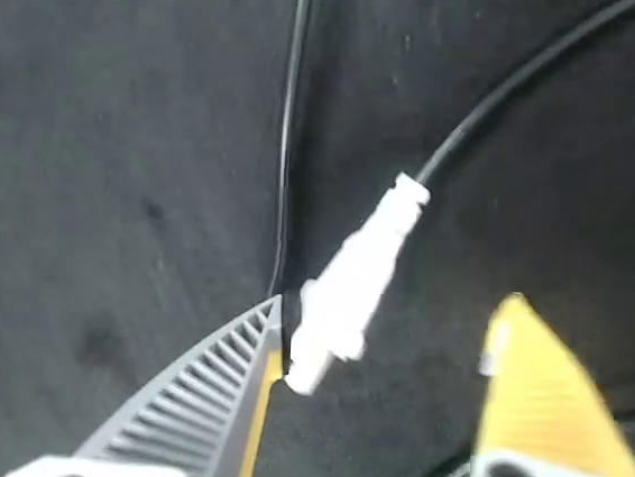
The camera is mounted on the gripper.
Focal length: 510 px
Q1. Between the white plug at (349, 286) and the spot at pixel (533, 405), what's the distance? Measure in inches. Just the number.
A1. 1.7

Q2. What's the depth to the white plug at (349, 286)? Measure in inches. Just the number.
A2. 4.4

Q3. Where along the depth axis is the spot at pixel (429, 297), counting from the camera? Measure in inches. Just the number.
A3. 5.0

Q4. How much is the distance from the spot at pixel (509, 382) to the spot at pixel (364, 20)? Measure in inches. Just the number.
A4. 3.1

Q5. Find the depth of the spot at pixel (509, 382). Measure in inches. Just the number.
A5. 3.8

